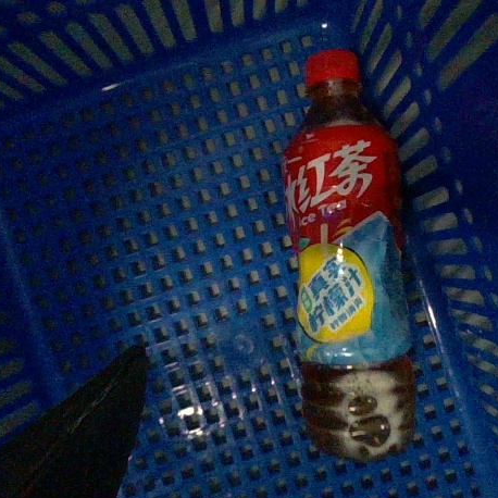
Is the gap between the fingertips and the drink at (348, 249) smaller than 70 millimeters?
Answer:
Nope
I need to know whether the blue basket at (101, 195) is less than 370 millimeters from the hand's fingertips.
Answer:
Yep
